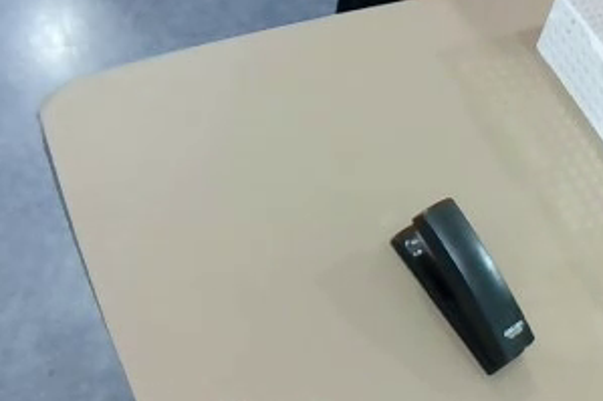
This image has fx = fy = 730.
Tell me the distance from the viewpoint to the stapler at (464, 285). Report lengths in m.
The depth is 0.465 metres.
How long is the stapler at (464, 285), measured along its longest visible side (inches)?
around 4.4 inches
